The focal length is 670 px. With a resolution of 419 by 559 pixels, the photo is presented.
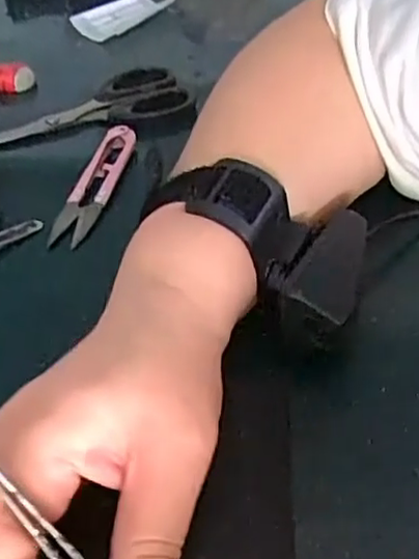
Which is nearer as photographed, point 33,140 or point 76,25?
point 33,140

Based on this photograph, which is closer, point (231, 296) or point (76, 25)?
point (231, 296)

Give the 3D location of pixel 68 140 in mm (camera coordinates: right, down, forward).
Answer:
(-90, -89, 445)

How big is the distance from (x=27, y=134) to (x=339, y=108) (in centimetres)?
21.2

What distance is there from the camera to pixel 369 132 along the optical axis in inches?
13.17

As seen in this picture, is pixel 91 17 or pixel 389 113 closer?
pixel 389 113

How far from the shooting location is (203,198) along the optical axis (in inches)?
10.91

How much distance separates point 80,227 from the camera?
36.5cm

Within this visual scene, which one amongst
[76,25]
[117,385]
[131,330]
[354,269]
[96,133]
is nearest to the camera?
[117,385]

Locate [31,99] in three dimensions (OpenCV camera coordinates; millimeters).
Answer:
(-129, -131, 505)

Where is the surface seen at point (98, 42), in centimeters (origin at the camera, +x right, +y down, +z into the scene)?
(-8.9, -19.0, 55.6)

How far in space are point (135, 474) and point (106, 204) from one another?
212 mm

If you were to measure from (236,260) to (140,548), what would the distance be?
0.380 feet

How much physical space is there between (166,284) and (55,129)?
233 millimetres

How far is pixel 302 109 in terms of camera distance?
32.4 cm

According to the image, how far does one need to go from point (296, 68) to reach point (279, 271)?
10.9 cm

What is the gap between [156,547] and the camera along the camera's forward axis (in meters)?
0.19

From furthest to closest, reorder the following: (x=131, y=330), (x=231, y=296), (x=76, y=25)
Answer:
(x=76, y=25) > (x=231, y=296) > (x=131, y=330)

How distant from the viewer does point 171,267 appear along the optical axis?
0.843 feet

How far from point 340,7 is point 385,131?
0.07 m

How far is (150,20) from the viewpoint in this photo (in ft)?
1.88

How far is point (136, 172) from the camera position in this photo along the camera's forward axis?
0.41 meters

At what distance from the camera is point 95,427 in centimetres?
19.6
